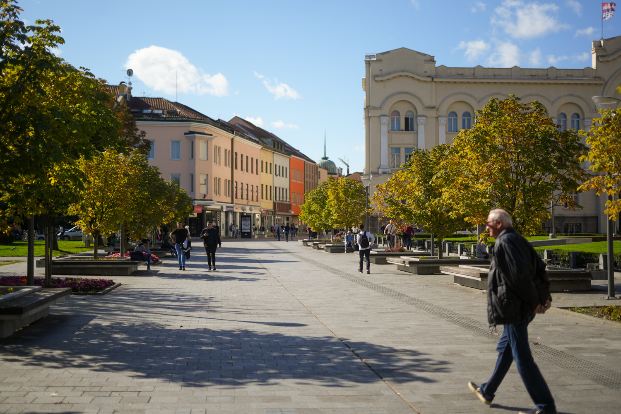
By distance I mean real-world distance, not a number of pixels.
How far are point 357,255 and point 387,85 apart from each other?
27.3 metres

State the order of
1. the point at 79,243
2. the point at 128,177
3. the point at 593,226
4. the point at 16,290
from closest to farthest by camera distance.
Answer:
the point at 16,290 < the point at 128,177 < the point at 79,243 < the point at 593,226

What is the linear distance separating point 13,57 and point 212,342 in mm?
5429

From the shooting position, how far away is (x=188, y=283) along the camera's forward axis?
17.9 m

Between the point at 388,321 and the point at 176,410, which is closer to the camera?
the point at 176,410

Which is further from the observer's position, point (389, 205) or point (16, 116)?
point (389, 205)

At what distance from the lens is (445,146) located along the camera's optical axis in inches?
986

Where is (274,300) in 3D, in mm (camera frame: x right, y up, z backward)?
(-800, -2085, -13820)

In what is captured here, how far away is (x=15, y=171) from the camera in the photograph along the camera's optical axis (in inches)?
353

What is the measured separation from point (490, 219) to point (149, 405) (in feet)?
11.5

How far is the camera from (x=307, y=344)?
27.8ft

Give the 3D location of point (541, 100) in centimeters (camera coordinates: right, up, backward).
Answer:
(2179, 1001, -5831)

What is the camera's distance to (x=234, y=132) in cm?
7906

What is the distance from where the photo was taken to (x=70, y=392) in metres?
5.95

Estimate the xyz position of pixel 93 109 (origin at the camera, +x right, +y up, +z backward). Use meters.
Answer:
(-3.99, 1.79, -11.38)

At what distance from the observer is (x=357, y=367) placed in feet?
23.1

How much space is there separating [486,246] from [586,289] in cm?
783

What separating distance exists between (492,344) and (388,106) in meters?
50.9

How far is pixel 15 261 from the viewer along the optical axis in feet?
90.2

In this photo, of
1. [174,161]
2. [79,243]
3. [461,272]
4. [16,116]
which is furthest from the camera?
[174,161]

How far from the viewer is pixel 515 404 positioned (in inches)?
222

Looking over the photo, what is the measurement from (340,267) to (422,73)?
37.7m

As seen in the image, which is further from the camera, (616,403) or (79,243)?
(79,243)
